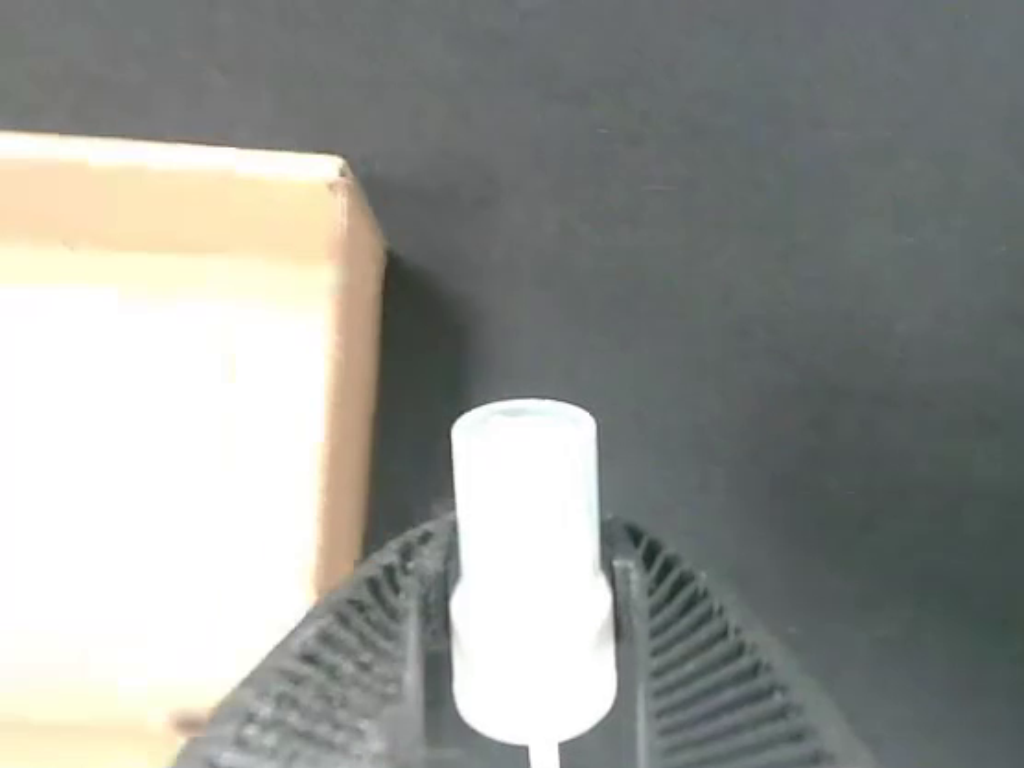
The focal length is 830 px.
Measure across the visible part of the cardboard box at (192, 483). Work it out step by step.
Physical span ≈ 15.7 cm
Edges: (192, 146), (192, 721)
Span in pixels = 721 - 146 = 575 px
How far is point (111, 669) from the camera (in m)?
0.241
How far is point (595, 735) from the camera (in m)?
0.239
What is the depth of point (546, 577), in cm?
11.4
